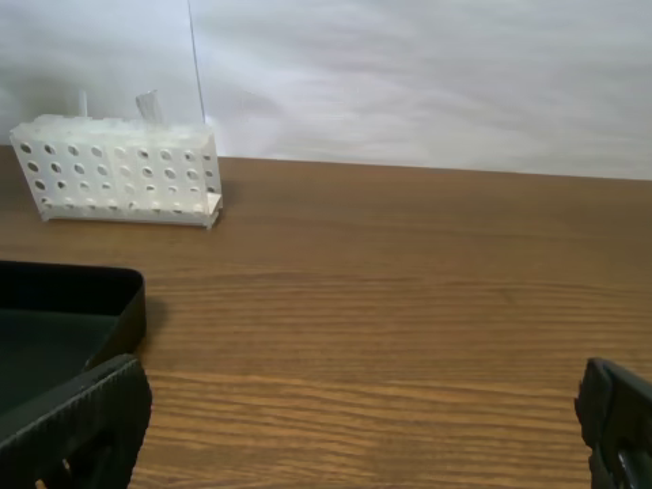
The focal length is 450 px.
Suppose someone pokes the rack @ column 116, row 173 so it slides left in the picture; does it go away from the centre or toward the centre of the frame?
Answer:
Away from the centre.
Cropping away the half of the image with the rack @ column 116, row 173, which half would be kept, left or right?
Answer:
Right.
